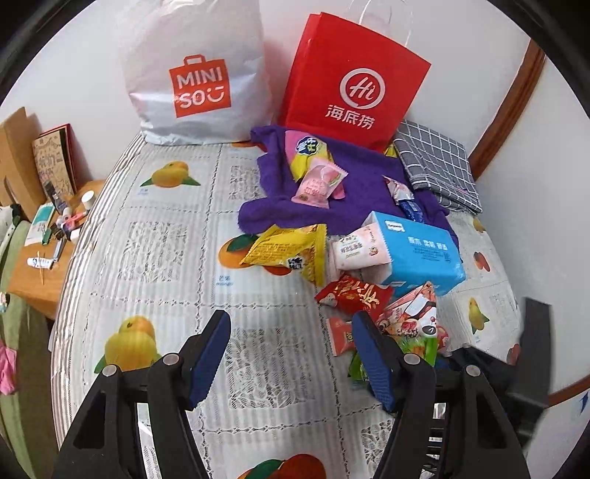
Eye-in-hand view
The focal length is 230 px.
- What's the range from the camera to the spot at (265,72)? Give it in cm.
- ~25.7 cm
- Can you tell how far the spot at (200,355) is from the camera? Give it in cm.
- ~7.5 cm
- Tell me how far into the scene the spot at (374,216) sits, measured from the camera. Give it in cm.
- ~25.1 cm
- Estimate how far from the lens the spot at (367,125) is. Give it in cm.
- ~36.3 cm
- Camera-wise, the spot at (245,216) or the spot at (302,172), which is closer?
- the spot at (245,216)
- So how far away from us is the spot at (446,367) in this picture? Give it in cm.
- ~15.3 cm
